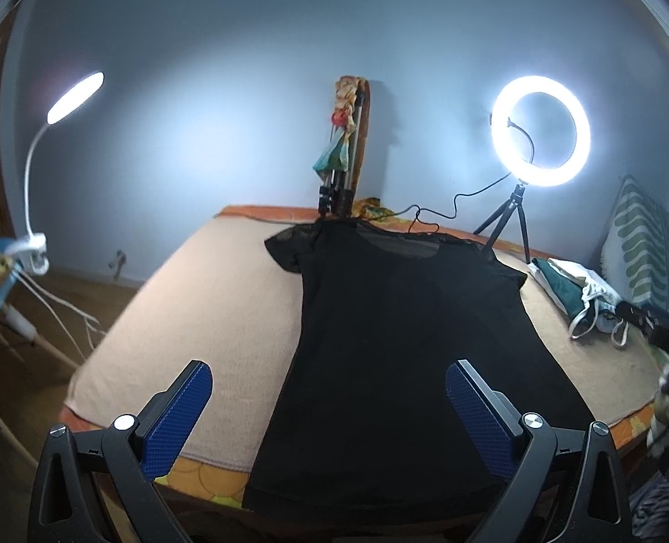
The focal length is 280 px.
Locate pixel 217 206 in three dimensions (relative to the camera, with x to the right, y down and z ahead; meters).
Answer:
(-0.291, -0.164, 0.638)

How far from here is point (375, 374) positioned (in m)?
0.27

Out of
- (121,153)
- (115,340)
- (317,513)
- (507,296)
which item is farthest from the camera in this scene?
(121,153)

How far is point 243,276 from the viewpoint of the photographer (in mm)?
396

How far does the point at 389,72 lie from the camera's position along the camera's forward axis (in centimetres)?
46.6

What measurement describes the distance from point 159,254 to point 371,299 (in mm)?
679

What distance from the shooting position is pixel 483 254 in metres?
0.53

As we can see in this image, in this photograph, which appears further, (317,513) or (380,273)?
(380,273)

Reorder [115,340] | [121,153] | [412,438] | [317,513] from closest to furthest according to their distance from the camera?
[317,513]
[412,438]
[115,340]
[121,153]

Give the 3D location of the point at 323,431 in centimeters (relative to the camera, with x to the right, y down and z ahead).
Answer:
(-0.9, 13.5, 20.9)

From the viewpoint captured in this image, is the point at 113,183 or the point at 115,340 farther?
the point at 113,183

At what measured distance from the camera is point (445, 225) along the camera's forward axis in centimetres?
64.0

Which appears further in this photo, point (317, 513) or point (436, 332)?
point (436, 332)

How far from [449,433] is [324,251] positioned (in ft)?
1.06

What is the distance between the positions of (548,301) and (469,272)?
18.8 centimetres

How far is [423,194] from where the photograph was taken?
60.2 centimetres

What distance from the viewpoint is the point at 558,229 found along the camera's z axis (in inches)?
24.33

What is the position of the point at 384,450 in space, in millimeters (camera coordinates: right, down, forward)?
(43, 150, 197)

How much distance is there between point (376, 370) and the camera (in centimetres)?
27.2

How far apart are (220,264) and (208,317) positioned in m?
0.12

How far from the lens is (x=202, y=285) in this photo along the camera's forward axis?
1.207ft

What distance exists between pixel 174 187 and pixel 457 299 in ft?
2.26

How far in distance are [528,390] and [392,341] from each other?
186 mm
